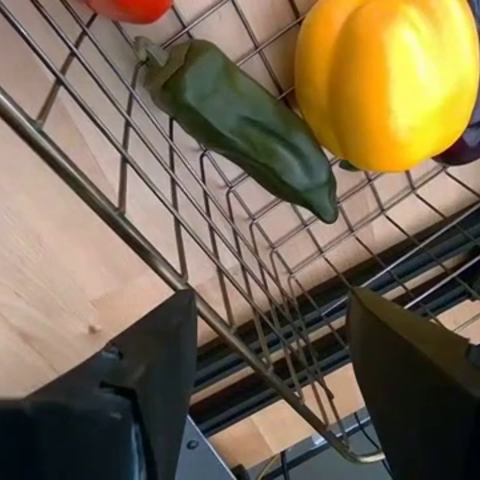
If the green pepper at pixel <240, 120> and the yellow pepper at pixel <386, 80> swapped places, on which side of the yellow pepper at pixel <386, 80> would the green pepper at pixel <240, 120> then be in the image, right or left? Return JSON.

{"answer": "right"}

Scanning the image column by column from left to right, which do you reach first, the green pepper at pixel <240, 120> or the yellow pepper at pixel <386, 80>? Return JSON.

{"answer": "the green pepper"}

